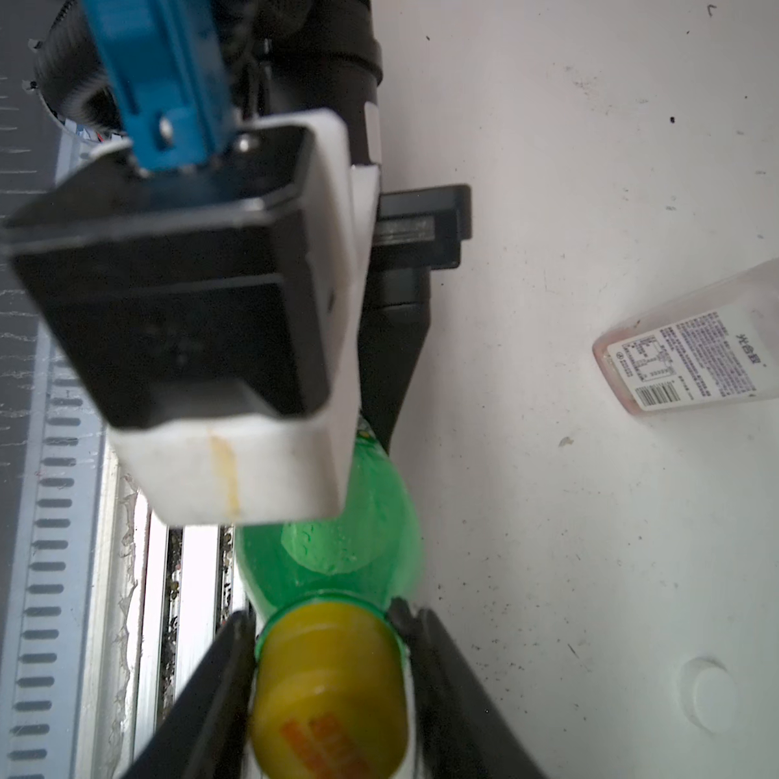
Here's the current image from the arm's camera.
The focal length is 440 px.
### How far should you strafe to line up with the orange-yellow cap at pixel <330, 728>, in cm? Number only. Use signs: + is right.
-0.1

### which closer to fingertip, the green bottle at pixel <313, 674> or the wide white plastic screw cap at pixel <707, 685>
green bottle

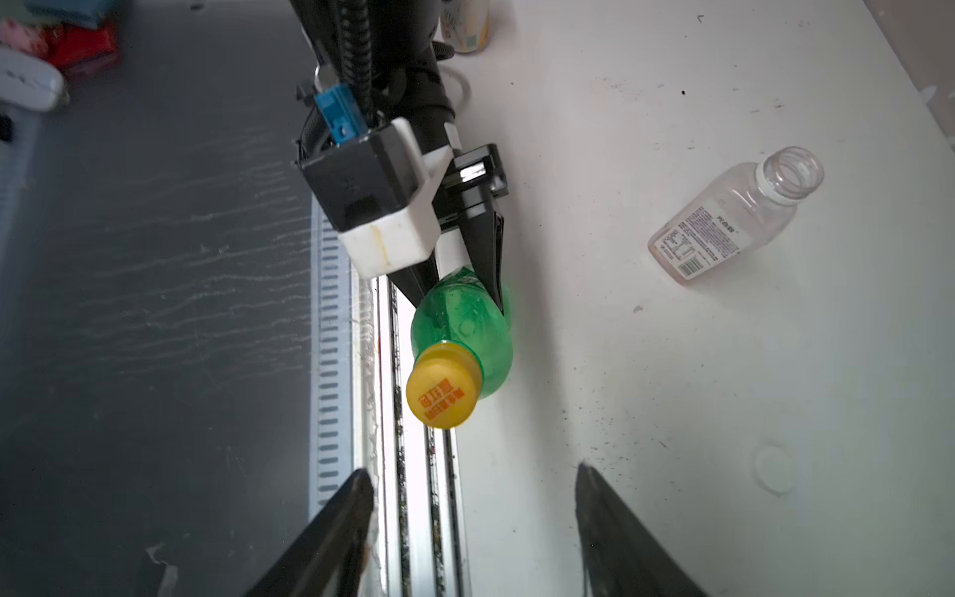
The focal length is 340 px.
### How far should you strafe to line up with the yellow cap, in cm? Number only. Positive means right.
-1.4

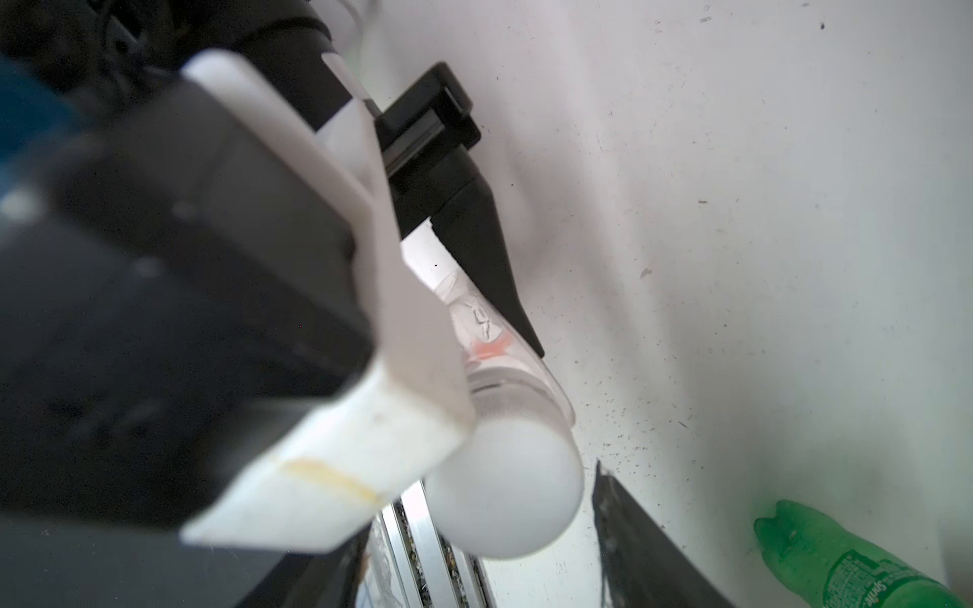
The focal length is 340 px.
### How far should you strafe to line up with the green bottle, in cm? Number only. Use signs: + is right.
24.6

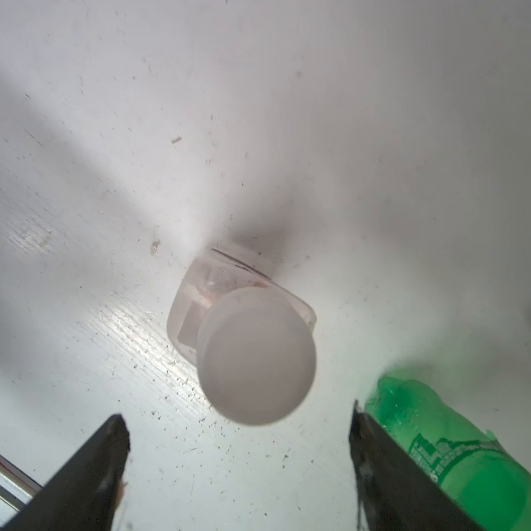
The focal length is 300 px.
### How far should you strafe to line up with the green bottle, in cm? Number only. Use signs: + is right.
13.2

